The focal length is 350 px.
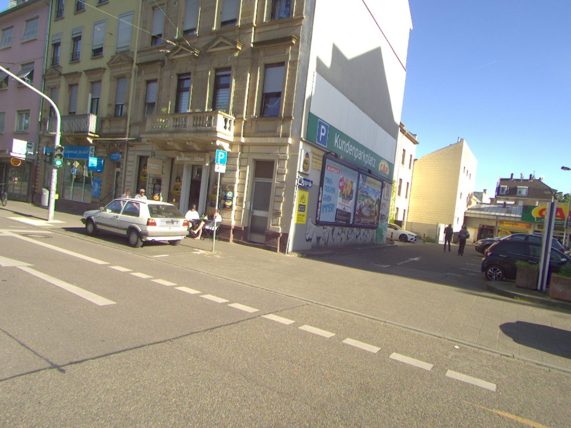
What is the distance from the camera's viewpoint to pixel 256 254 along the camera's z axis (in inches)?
482

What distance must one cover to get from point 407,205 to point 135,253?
132 ft

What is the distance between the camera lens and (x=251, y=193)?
14.3 meters

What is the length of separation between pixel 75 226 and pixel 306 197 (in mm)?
9354

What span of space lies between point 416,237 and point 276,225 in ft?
67.5

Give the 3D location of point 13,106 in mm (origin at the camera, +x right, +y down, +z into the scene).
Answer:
(-19428, -7369, 26471)

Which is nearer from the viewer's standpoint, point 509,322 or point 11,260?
point 509,322

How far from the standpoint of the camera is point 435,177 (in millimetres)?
43670

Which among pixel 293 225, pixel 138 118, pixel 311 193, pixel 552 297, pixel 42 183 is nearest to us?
pixel 552 297

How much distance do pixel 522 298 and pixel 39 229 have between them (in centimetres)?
1556

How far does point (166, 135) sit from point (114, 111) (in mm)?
6617

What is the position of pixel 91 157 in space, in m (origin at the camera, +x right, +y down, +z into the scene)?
(-10.80, -3.05, 20.43)

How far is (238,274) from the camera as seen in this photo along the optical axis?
879 cm

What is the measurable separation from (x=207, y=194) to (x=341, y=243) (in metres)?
6.60

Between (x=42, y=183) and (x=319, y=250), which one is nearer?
(x=319, y=250)

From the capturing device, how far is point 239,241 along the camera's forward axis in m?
14.2

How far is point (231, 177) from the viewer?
14466 millimetres

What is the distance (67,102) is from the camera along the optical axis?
22.4m

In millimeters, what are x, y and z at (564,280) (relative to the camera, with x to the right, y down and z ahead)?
(7125, 1622, 8569)

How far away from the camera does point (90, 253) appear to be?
9334 millimetres

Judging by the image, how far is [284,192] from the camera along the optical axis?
43.5 ft

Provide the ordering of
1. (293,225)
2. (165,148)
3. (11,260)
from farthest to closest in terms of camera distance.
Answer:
1. (165,148)
2. (293,225)
3. (11,260)
